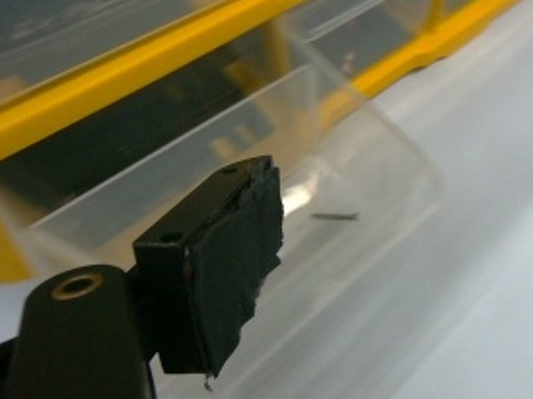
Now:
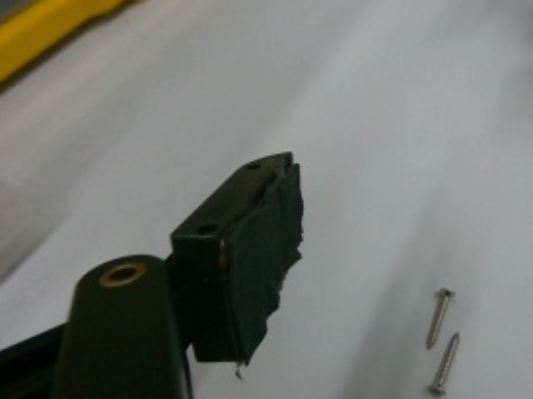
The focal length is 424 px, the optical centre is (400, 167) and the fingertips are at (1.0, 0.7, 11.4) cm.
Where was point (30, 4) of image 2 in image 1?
[387, 57]
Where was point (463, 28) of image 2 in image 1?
out of view
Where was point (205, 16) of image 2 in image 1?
[490, 84]
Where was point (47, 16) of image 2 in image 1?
[396, 68]
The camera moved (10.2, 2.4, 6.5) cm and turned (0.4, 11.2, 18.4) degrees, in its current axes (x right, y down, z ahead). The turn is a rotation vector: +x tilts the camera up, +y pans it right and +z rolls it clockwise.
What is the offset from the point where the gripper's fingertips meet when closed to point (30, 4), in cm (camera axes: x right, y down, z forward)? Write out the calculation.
Same point in image 1: (387, 57)
Lens distortion: small
With the camera's turn undone = (387, 57) rotated by (-0.4, -11.2, -18.4) degrees = (269, 80)
Disparity in x = 269 - 30 = 239 px
Pixels from centre = 269 - 400 = -131 px
Depth = (focal length * move right - pixels from centre * move ahead) / disparity = (424 * 10.2 - (-131) * 6.5) / 239 = (4324.8 - (-851.5)) / 239 = 5176.3 / 239 = 21.7 cm
Right of the camera: about -19.2 cm
Down from the camera: about -8.4 cm
From the fingertips = (right, down, depth) - fingertips = (-19.2, -8.4, 21.7) - (1.0, 0.7, 11.4) = (-20.2, -9.1, 10.3) cm
Between the fingers? no
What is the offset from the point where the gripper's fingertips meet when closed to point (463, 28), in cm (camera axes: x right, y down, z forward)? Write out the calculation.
Same point in image 1: out of view, so can't triangulate
Depth: about 28.0 cm
Right of the camera = (x - centre x) * depth / focal length = (463 - 400) * 28.0 / 424 = 4.2 cm
Down from the camera = (y - centre y) * depth / focal length = (28 - 167) * 28.0 / 424 = -9.2 cm
From the fingertips = (right, down, depth) - fingertips = (4.2, -9.2, 28.0) - (1.0, 0.7, 11.4) = (3.2, -9.9, 16.6) cm
Between the fingers? no
